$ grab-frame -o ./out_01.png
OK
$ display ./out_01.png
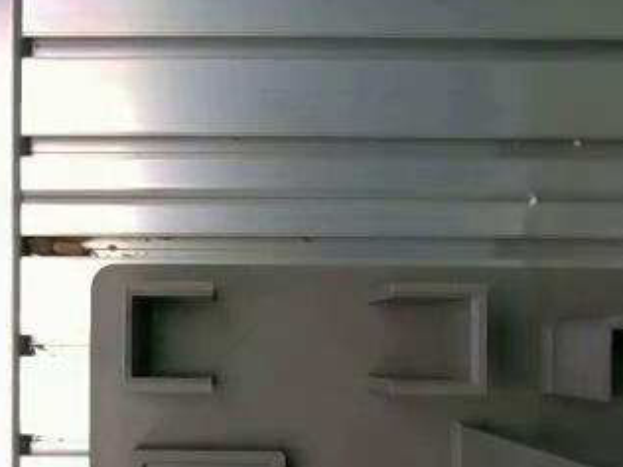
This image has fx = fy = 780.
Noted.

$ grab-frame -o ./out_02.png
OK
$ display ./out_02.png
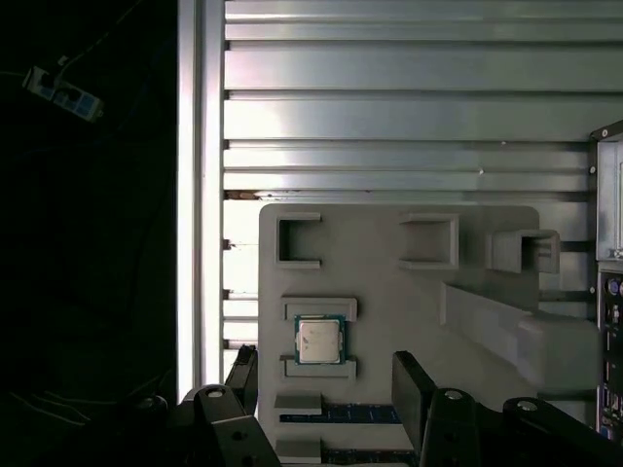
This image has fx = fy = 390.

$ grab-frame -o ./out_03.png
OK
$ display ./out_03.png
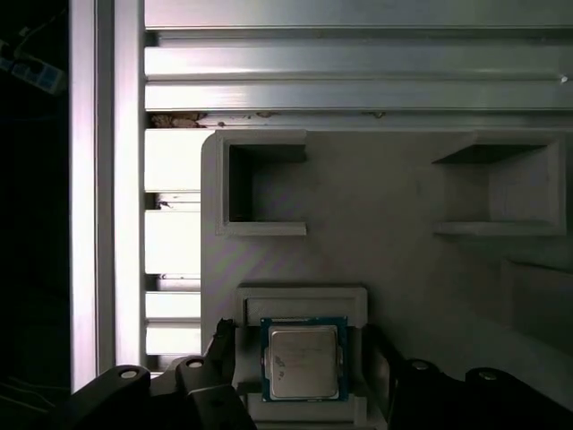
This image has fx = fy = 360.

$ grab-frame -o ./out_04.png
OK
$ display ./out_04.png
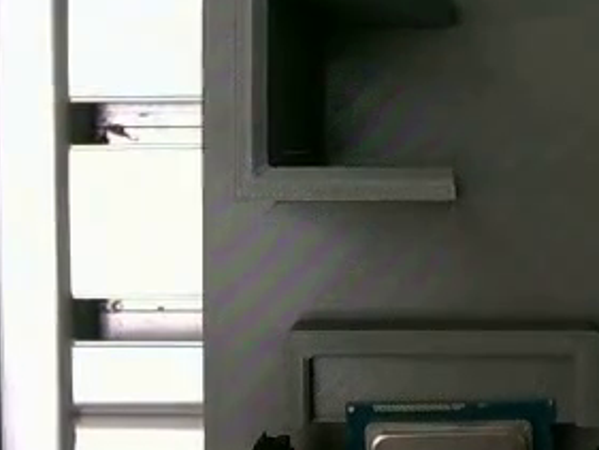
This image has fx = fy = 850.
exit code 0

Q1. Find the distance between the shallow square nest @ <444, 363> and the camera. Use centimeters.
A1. 15.3 cm

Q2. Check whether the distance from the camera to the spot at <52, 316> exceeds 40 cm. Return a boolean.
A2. False

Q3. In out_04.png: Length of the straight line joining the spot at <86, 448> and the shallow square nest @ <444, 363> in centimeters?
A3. 7.8 cm

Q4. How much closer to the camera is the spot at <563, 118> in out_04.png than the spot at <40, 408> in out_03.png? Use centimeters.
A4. 86.1 cm

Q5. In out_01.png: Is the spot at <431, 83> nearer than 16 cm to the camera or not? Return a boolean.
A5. False

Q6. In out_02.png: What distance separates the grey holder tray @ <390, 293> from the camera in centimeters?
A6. 29.8 cm

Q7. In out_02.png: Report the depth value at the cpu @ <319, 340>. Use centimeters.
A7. 28.6 cm

